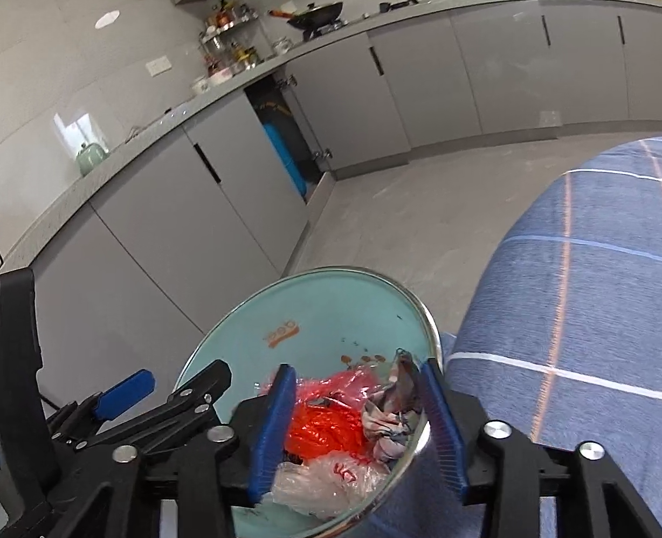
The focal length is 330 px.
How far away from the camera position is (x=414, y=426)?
20.7 cm

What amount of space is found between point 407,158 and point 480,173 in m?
0.43

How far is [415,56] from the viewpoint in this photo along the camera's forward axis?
1.27 m

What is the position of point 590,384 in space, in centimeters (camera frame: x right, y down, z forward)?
(11.6, 5.1, 11.0)

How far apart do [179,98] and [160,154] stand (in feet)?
3.33

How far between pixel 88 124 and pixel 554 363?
161.3cm

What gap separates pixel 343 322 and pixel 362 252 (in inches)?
39.03

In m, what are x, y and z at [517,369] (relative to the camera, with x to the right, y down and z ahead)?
(0.086, 0.046, 0.133)

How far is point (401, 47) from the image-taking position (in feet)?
4.11

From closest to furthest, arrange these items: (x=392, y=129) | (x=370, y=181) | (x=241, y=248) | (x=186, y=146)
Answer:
(x=186, y=146), (x=241, y=248), (x=392, y=129), (x=370, y=181)

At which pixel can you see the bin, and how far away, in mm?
[261, 332], 315 mm

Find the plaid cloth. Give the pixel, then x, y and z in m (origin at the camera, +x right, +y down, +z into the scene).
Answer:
[393, 417], at (0.044, 0.105, 0.218)

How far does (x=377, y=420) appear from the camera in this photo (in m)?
0.22

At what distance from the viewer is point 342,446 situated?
0.24 meters

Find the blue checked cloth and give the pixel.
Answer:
(655, 311)

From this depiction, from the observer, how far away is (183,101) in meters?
1.54

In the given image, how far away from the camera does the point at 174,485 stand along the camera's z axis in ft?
0.20

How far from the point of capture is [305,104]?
156.4 cm

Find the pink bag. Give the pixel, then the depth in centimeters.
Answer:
(342,386), 28.5 centimeters

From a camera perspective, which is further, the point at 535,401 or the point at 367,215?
the point at 367,215

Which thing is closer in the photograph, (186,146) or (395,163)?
(186,146)
